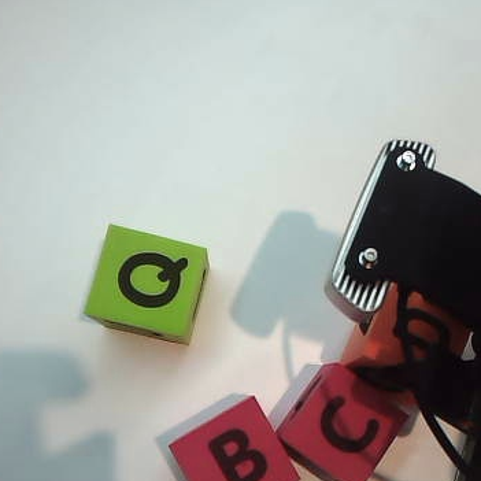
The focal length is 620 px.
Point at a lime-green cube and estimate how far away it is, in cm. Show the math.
Position in the image: (150, 278)
Edges: (97, 272), (199, 298)
Size in pixels = √((199 - 97)² + (298 - 272)²) = 105 px
True size ≈ 5.4 cm
Depth = focal length · true size / size in pixels = 620 · 5.4 / 105 = 31.9 cm
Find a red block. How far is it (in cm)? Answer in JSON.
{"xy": [235, 463], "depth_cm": 32.0}
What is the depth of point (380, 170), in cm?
23.8
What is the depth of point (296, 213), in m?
0.394
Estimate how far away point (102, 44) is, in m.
0.389
